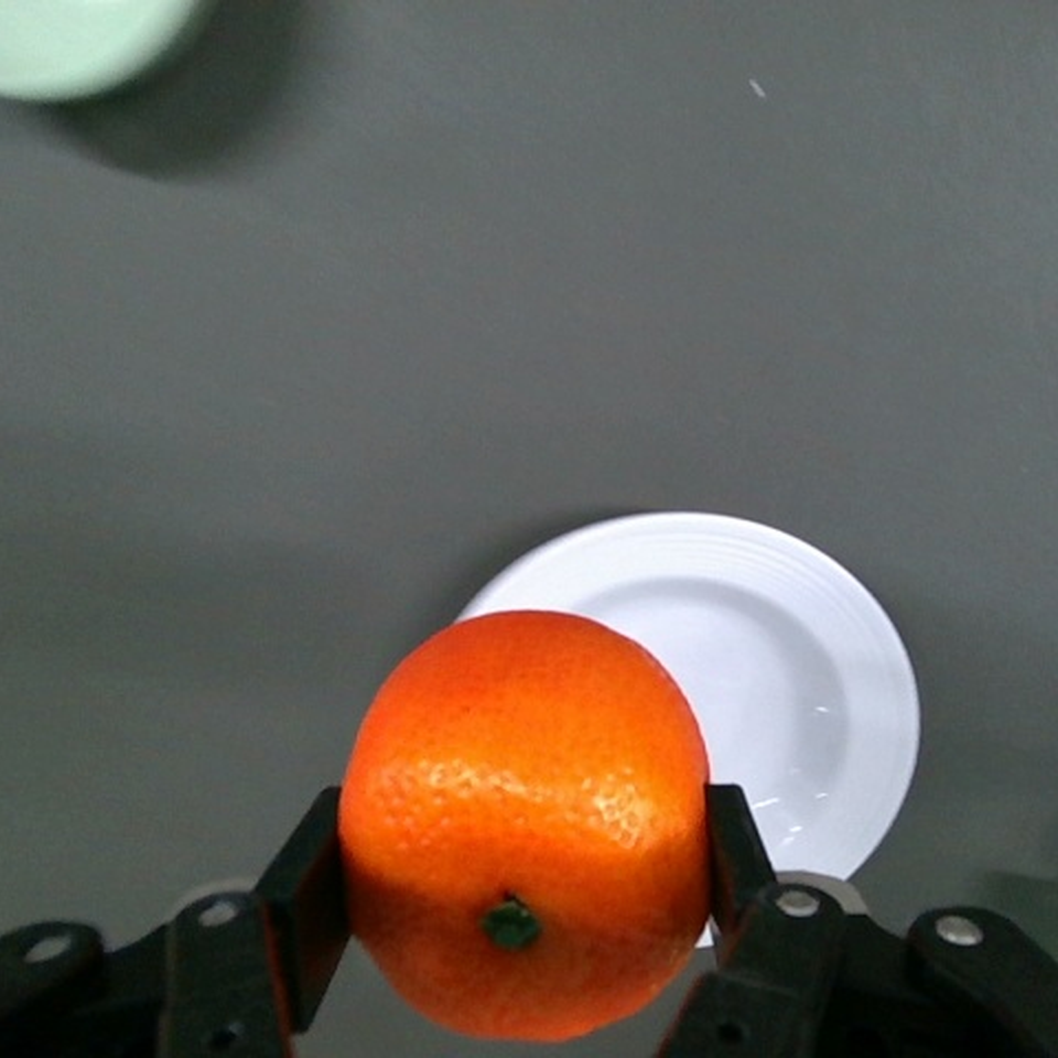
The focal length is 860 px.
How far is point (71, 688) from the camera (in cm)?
40.5
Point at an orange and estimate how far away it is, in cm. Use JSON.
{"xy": [521, 821], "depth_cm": 12.4}
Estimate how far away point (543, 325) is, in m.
0.36
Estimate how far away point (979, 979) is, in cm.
9.7
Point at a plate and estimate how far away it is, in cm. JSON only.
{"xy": [785, 655], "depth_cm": 39.5}
